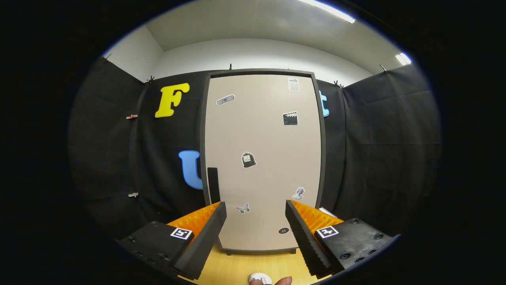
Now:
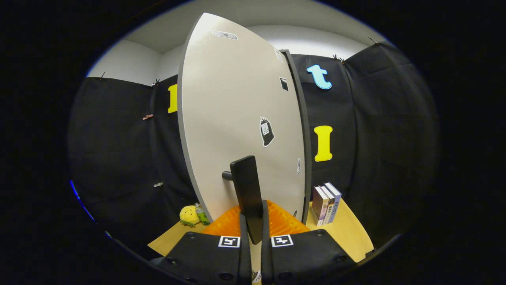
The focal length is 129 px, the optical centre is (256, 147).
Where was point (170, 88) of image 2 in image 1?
[163, 90]
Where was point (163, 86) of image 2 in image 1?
[156, 86]
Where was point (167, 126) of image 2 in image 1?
[150, 132]
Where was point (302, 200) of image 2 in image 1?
hidden
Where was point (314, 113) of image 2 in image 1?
hidden
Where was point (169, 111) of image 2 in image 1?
[156, 115]
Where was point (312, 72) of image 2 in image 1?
hidden
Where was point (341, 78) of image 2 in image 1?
[338, 106]
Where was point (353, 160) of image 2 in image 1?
[338, 185]
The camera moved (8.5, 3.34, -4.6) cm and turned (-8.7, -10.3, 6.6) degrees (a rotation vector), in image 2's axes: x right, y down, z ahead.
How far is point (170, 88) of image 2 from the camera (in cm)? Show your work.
In image 1: (163, 90)
Lens distortion: too large to triangulate
Depth ≈ 79.9 cm
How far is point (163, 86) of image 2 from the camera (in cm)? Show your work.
In image 1: (156, 86)
Lens distortion: too large to triangulate
Depth ≈ 79.7 cm
